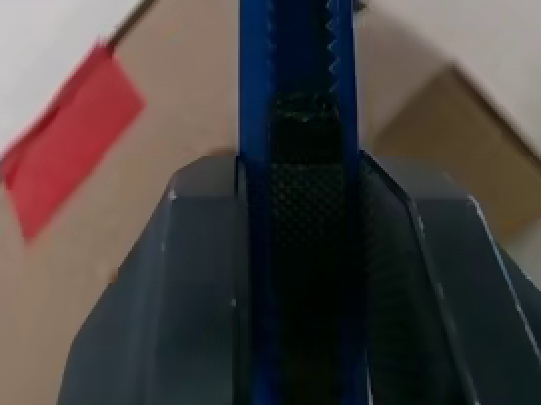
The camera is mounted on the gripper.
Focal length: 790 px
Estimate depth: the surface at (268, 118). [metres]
~0.090 metres
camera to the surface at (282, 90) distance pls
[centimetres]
~9.1 centimetres
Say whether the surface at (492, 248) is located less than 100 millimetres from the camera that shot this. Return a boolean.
True
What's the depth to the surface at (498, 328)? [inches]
~2.6 inches
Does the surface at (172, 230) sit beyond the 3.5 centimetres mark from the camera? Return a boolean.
True
